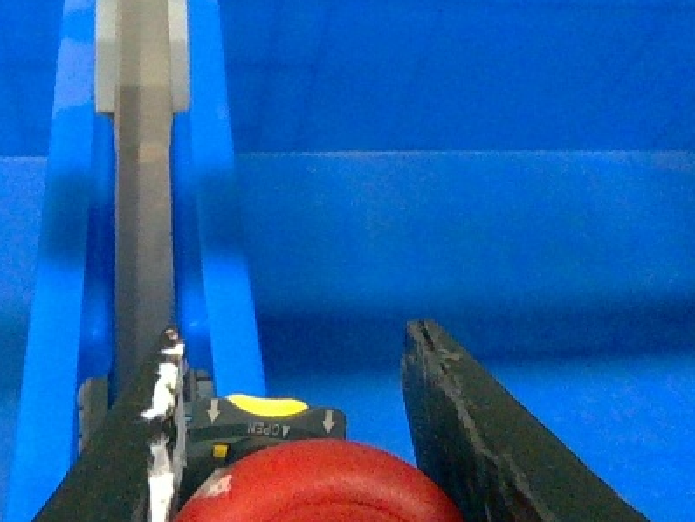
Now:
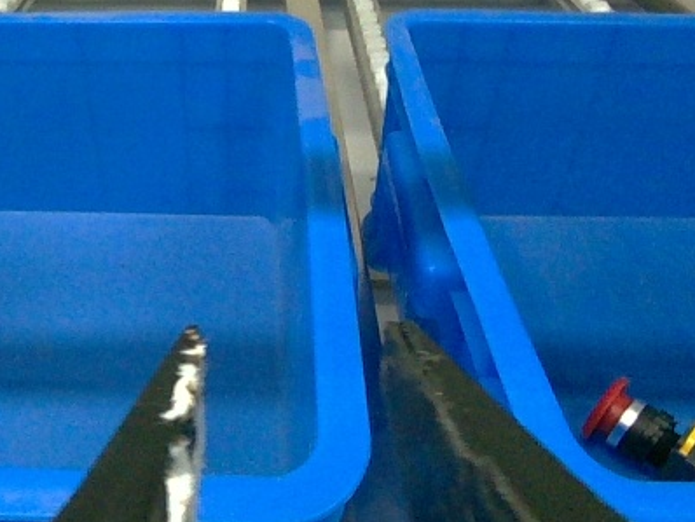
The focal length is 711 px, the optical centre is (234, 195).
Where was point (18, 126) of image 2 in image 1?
out of view
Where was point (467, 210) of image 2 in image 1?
[235, 252]
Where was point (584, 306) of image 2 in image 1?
[406, 258]
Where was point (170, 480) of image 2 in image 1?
on the gripper
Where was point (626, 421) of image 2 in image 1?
hidden
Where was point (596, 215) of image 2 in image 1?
[432, 149]
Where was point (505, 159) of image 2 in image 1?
[336, 97]
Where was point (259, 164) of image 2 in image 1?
[54, 105]
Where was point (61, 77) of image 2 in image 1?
out of view
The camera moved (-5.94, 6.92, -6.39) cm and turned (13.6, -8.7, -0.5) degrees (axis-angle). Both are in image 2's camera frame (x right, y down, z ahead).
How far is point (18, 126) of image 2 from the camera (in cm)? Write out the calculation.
Match in image 1: out of view, so can't triangulate
Depth by eye: about 48.8 cm
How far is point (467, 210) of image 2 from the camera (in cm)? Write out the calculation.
Match in image 1: (235, 252)
Lens distortion: small
With the camera's turn undone = (235, 252) rotated by (-13.6, 8.7, 0.5) degrees = (346, 431)
Shift in y = 431 - 210 = 221 px
Pixels from centre = 431 - 195 = 236 px
Depth = (focal length * move down - pixels from centre * move ahead) / shift = (711 * 6.92 - 236 * (-6.39)) / 221 = (4920.12 - (-1508.04)) / 221 = 6428.16 / 221 = 29.1 cm
